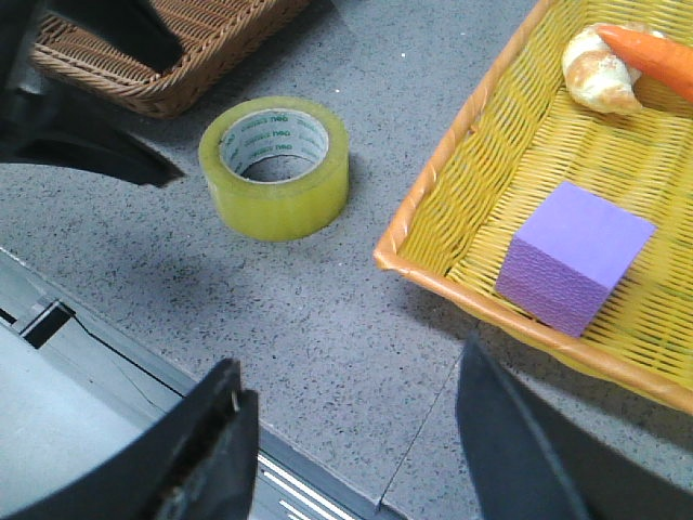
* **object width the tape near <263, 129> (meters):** 0.104
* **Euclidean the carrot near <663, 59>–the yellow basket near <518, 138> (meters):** 0.121
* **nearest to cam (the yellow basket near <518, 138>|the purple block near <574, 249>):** purple block
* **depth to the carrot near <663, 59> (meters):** 0.412
